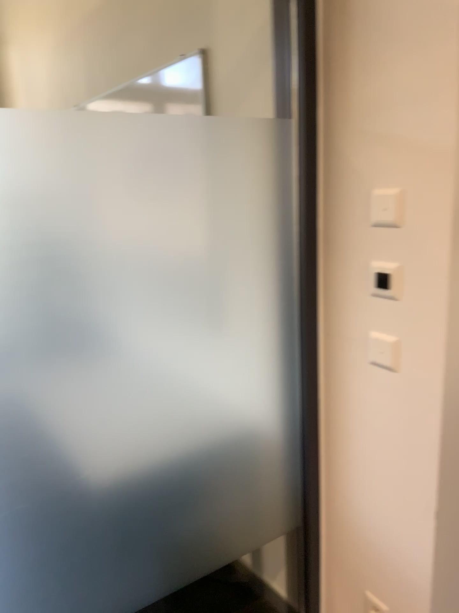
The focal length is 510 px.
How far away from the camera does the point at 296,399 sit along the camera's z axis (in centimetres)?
156

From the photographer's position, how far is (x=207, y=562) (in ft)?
4.85

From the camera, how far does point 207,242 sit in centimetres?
128

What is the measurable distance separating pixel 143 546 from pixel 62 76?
110 inches

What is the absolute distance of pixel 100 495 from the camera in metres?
1.23

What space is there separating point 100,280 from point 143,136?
1.10 ft

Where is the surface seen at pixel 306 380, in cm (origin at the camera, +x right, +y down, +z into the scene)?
(23, 24, 154)

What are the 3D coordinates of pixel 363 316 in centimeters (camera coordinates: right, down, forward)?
(36, 4, 138)

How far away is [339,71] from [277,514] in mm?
1284

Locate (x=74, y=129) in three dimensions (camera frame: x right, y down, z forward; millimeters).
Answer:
(-322, -355, 1069)

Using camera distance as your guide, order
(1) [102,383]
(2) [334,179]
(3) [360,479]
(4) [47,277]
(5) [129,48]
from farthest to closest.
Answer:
(5) [129,48], (3) [360,479], (2) [334,179], (1) [102,383], (4) [47,277]

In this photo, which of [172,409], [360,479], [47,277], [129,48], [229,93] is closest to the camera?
[47,277]

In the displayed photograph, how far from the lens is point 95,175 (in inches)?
43.4

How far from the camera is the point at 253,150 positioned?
1352 mm

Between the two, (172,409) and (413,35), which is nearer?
(413,35)

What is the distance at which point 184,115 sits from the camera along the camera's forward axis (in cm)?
128

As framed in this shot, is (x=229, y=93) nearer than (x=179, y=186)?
No

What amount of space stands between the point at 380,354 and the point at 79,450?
788 mm

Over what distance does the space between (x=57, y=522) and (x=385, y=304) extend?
0.94 m

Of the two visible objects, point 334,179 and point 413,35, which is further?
point 334,179

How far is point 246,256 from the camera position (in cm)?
136

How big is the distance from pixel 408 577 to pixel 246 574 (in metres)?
0.88

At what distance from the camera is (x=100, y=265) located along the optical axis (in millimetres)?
1141
